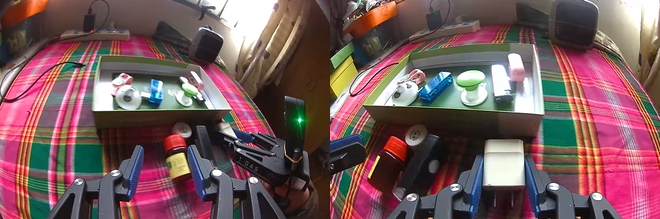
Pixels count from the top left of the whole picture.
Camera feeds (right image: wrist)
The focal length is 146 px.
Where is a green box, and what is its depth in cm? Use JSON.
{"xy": [455, 115], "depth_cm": 13.0}
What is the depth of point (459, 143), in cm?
14.3
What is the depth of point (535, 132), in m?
0.139
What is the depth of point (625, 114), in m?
0.160
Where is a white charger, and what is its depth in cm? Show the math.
Location: (504, 162)
Edge pixels: (483, 164), (524, 165)
Size in pixels = √((524 - 483)² + (165 - 164)²) = 41 px
Real size ≈ 3.1 cm
Depth = focal length · real size / size in pixels = 146 · 3.1 / 41 = 11.0 cm
